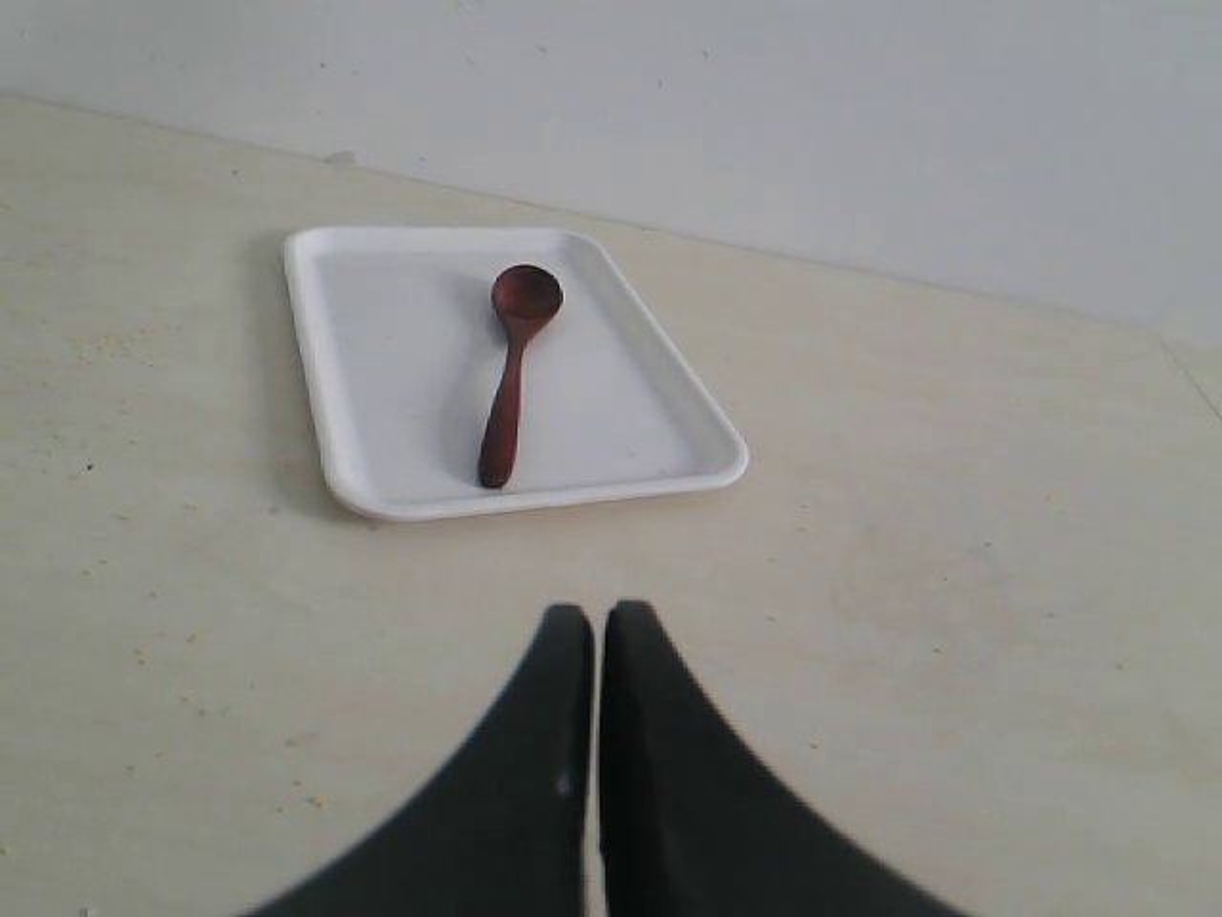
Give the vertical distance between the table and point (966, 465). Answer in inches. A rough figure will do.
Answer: 0 inches
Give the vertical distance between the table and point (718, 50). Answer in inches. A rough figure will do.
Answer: 5 inches
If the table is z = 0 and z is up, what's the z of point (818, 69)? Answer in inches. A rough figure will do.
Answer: 5 inches
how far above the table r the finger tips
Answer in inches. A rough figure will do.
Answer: 7 inches
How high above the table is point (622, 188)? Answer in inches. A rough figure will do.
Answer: 1 inch
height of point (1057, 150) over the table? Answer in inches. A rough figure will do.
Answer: 4 inches
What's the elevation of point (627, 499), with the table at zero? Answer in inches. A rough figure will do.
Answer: 0 inches
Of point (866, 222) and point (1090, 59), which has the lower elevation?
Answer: Point (866, 222)
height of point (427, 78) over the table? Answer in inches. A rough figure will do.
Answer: 3 inches
